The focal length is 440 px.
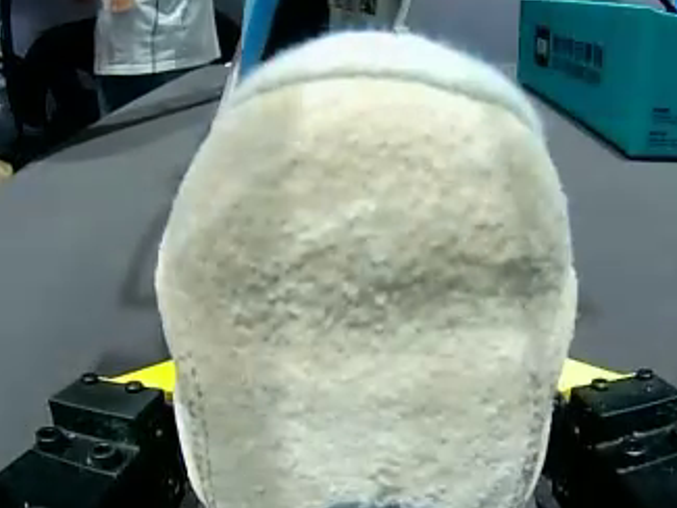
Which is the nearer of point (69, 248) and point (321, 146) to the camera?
point (321, 146)

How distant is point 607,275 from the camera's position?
19.9 centimetres

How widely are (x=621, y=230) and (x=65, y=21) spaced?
3.104 meters

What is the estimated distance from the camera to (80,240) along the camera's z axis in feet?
0.837

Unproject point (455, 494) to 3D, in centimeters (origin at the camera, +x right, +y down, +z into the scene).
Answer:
(1.8, 3.9, 6.2)

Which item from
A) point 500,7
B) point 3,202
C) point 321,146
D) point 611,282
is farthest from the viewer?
point 500,7

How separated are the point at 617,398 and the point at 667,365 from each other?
112mm

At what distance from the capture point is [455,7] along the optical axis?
2.158 meters

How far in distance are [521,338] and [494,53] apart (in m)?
2.672

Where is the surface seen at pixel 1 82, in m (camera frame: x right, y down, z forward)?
(-2.466, -1.115, 2.309)

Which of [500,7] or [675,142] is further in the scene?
[500,7]

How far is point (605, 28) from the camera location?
13.31 inches

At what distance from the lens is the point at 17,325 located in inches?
7.17

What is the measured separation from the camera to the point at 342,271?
0.057m

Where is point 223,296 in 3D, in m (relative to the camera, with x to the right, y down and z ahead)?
(-0.016, 0.006, 0.061)

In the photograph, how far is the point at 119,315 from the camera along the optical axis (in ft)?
0.636

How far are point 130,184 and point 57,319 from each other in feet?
0.561

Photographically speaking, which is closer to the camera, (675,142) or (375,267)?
(375,267)

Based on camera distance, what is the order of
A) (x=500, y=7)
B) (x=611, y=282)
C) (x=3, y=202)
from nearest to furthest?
(x=611, y=282) < (x=3, y=202) < (x=500, y=7)

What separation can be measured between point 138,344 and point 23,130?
3.305 m

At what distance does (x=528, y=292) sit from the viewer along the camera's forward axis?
0.198ft

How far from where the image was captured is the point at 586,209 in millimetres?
261

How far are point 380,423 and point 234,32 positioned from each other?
265.4 centimetres
